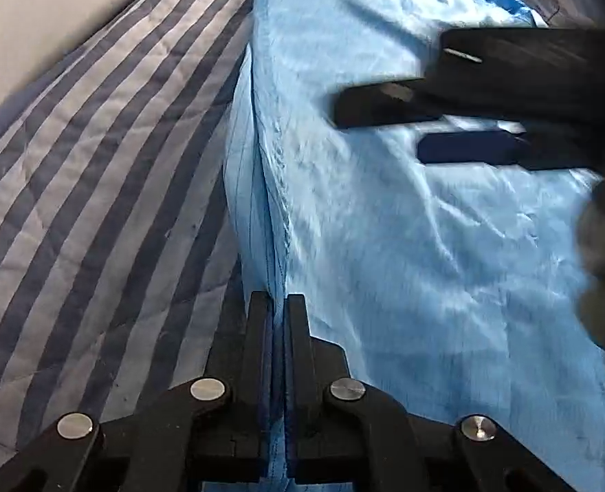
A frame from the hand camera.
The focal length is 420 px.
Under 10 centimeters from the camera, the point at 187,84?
No.

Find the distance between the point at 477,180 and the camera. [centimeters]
29.6

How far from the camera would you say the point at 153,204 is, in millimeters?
206

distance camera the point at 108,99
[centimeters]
22.4

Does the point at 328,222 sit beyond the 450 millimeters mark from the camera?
No.

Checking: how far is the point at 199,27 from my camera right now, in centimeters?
28.6

